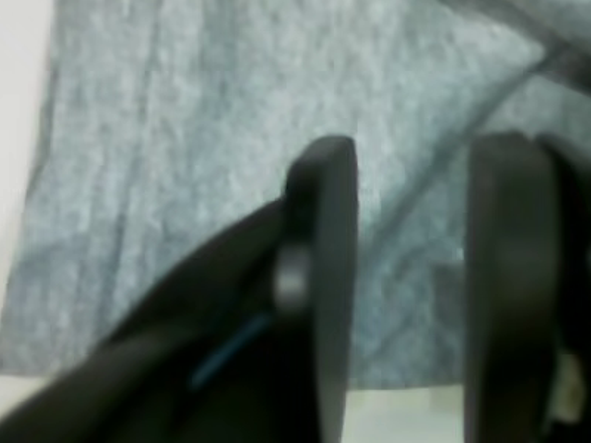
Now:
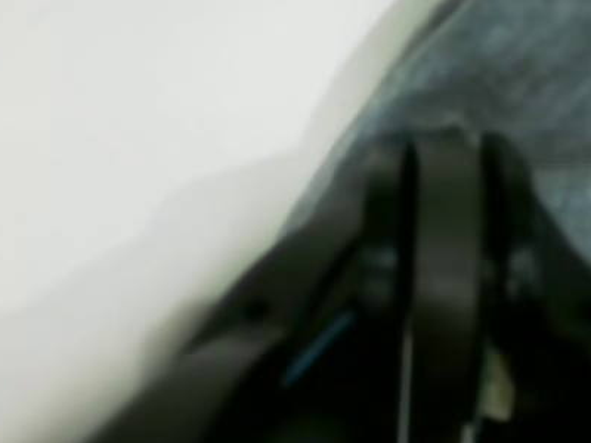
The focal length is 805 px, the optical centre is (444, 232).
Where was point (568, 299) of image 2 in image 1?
on the gripper
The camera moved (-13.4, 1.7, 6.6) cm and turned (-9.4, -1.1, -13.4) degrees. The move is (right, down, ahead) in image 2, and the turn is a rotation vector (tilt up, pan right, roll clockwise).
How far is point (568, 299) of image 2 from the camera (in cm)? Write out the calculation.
Same point in image 1: it moves with the camera, so can't triangulate
Depth by eye ≈ 8.8 cm
